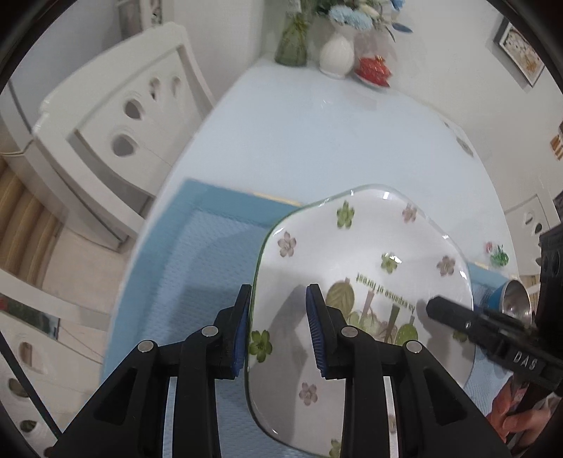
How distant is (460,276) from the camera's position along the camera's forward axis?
132 millimetres

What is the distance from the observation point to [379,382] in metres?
0.052

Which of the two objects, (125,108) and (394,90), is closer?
(125,108)

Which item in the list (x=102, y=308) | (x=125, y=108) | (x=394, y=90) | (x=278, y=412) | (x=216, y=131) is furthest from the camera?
(x=102, y=308)

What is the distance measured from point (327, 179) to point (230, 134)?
13.9cm

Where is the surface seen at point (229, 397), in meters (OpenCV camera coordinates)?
(-0.038, 0.126, 0.129)

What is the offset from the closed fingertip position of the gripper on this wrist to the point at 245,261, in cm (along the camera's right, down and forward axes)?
(-2.8, -1.2, 4.8)

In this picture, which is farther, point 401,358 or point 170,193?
point 170,193

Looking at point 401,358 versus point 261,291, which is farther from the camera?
point 261,291

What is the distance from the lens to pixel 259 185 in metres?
0.226

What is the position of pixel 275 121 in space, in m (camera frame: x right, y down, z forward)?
(-0.005, -0.162, 0.283)

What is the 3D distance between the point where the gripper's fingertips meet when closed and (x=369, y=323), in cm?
6.9

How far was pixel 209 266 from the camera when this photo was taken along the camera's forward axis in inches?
6.78

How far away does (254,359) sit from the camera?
0.095 metres

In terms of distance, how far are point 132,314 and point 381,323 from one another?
0.197m

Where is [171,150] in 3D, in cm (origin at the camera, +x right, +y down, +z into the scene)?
(-16.4, -12.7, 28.2)

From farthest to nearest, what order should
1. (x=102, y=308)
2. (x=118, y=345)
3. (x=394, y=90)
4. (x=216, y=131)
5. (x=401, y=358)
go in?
(x=102, y=308), (x=394, y=90), (x=216, y=131), (x=118, y=345), (x=401, y=358)

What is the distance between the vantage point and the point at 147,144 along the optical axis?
23.4 cm

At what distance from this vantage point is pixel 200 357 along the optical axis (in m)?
0.062

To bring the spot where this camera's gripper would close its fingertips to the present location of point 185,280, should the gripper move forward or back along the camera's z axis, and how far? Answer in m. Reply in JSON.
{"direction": "forward", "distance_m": 0.033}

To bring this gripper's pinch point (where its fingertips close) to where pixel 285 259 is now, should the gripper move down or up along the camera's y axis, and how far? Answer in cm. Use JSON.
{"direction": "up", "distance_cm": 2.1}

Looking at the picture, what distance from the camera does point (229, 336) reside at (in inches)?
3.09

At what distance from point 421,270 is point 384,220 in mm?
55

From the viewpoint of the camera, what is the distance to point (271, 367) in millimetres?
99

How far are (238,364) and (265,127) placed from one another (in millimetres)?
282

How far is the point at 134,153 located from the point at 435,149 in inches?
20.63

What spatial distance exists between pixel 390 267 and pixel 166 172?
0.304 m
